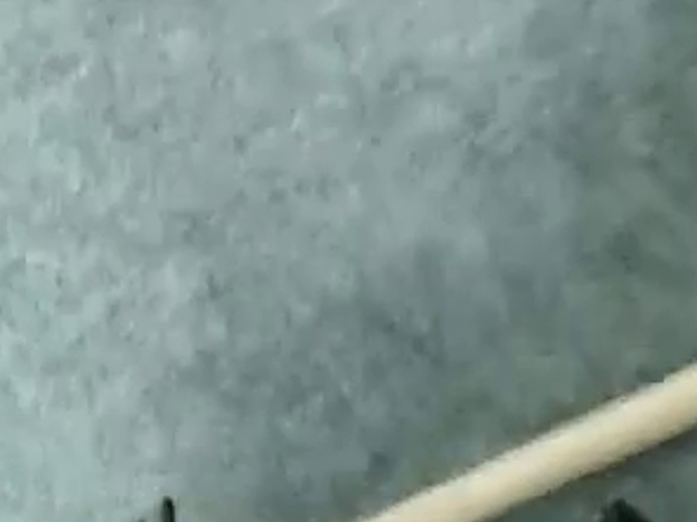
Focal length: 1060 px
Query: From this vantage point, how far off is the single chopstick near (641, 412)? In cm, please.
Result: 13.4
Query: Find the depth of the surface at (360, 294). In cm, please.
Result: 14.7
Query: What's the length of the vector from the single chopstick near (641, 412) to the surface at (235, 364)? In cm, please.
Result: 5.5
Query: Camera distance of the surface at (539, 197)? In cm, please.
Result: 14.3
